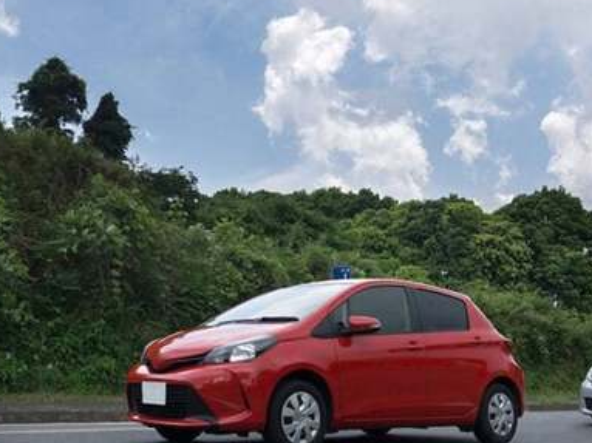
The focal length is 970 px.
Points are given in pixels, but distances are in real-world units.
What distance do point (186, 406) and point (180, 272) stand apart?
41.2ft

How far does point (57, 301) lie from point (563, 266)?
169 feet

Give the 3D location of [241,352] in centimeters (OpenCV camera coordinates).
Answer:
(-47, 114, 844)

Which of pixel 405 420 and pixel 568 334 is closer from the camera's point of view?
pixel 405 420

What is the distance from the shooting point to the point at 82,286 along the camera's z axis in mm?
19080

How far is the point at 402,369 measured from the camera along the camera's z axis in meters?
9.60

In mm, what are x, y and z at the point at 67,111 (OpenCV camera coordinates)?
(-11555, -5537, 48230)

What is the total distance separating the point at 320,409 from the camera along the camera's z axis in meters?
8.83

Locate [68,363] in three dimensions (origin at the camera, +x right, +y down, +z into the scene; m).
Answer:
(-4.19, 2.62, 17.73)

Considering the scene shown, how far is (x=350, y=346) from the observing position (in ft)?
30.1

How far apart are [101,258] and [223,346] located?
36.3 feet

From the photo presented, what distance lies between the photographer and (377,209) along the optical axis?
241 ft

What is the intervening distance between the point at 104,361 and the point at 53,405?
3348 mm

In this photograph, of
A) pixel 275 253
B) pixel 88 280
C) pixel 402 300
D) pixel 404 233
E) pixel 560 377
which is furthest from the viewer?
pixel 404 233

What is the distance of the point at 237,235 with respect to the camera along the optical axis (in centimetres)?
2495

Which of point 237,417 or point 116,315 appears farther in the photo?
point 116,315

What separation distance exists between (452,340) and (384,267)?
958 inches

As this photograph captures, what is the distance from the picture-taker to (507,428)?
10772 mm

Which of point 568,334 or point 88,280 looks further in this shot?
point 568,334

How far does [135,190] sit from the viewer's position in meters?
24.2

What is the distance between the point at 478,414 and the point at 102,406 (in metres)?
6.81

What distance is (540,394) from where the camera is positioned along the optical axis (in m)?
27.4

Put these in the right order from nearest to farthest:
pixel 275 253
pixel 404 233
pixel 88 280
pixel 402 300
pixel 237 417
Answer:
pixel 237 417
pixel 402 300
pixel 88 280
pixel 275 253
pixel 404 233
